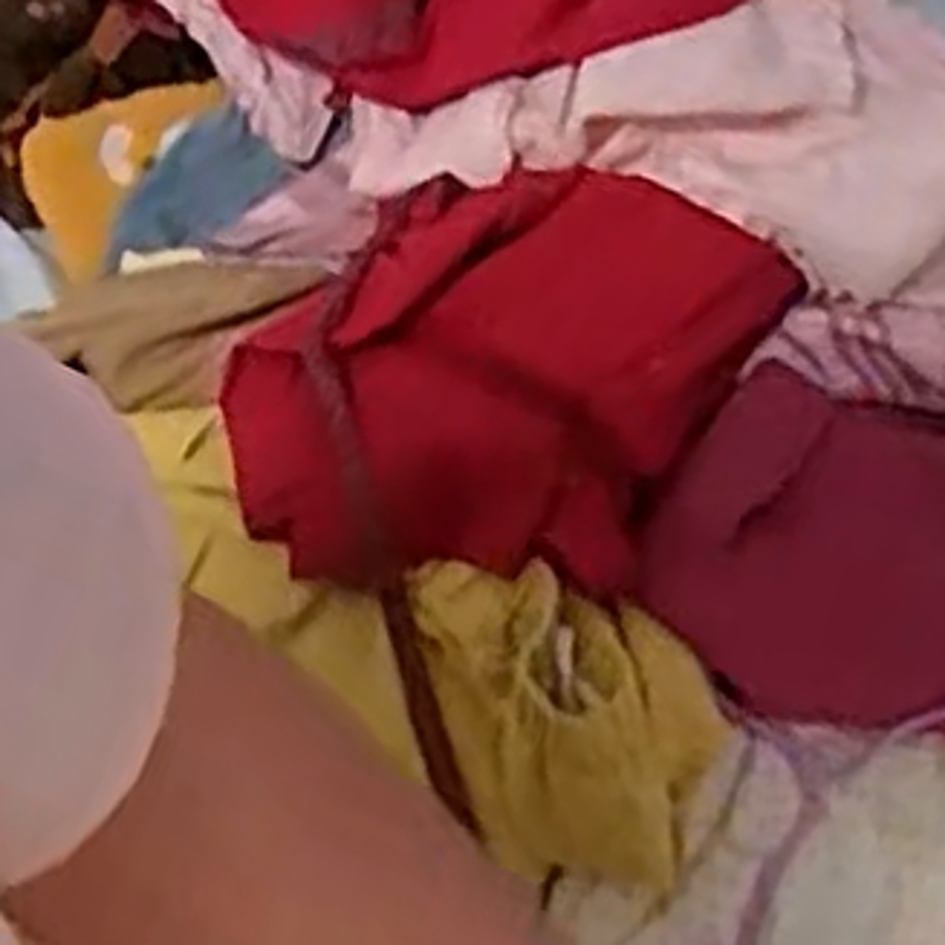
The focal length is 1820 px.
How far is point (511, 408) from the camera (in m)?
0.85
